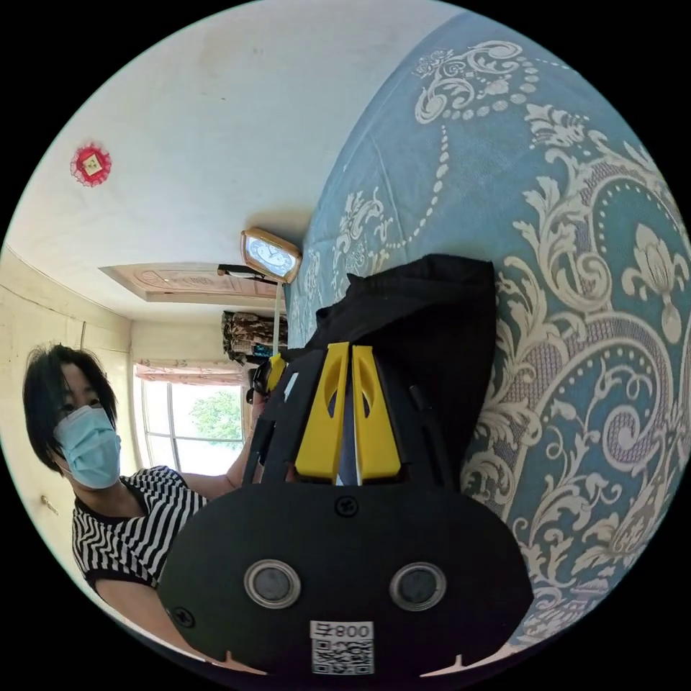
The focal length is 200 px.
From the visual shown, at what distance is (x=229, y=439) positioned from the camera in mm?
3209

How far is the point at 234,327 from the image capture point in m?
2.383

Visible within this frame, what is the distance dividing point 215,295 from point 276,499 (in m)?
2.690

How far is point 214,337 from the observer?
300.8 centimetres

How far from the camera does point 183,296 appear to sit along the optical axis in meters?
1.939

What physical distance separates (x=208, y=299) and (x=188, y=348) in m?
1.404

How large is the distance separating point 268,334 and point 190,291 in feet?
3.744

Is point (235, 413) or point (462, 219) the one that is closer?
point (462, 219)

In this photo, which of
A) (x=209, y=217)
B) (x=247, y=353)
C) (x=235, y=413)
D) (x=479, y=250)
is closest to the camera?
(x=479, y=250)

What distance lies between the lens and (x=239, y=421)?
3262 mm

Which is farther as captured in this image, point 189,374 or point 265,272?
point 189,374

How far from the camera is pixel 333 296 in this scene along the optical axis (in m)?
0.516

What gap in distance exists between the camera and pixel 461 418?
0.145m

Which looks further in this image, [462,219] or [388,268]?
[388,268]

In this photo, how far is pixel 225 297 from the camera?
2.152m

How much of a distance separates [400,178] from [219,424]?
162.78 inches

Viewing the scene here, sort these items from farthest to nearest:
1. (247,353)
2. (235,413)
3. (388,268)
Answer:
(235,413), (247,353), (388,268)

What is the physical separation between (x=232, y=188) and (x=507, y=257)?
101.1 centimetres

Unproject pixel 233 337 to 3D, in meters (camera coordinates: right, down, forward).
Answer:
(-1.489, -0.163, 2.388)

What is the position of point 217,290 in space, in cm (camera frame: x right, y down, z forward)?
(-148.0, -68.3, 196.2)

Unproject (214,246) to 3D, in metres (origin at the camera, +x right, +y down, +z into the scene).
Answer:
(-0.854, -0.664, 1.023)

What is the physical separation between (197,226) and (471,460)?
1.388 m

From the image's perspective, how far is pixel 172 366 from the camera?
2.671 m
